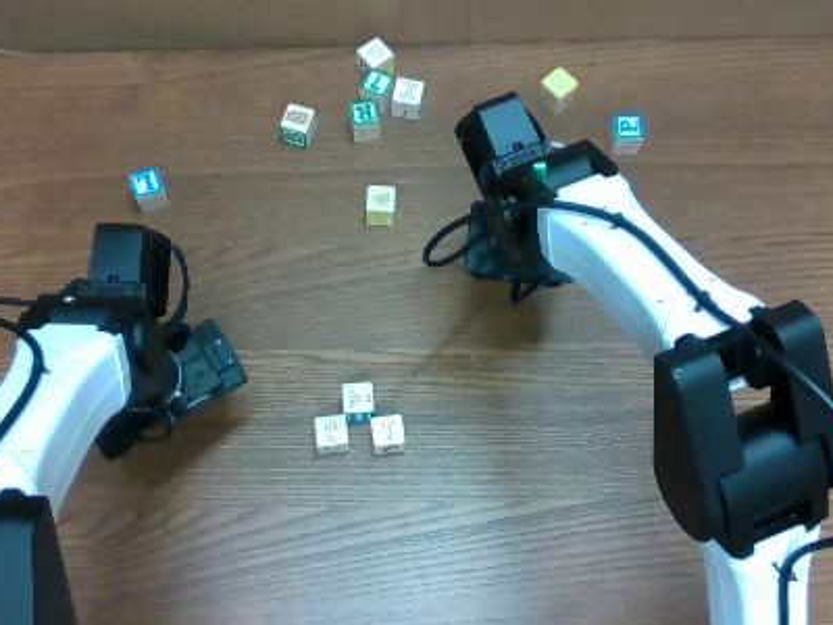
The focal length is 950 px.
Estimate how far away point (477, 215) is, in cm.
87.1
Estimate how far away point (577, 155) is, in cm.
69.3
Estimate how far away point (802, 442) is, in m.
0.550
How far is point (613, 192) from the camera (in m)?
0.653
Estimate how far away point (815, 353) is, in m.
0.531
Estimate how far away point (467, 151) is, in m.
0.783
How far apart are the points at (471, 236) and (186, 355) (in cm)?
27.8
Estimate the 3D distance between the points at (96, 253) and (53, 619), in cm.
32.2
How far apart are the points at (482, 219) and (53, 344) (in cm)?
42.5
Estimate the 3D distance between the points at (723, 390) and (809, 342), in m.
0.056
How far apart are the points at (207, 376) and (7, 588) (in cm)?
38.0
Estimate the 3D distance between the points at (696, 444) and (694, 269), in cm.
11.8
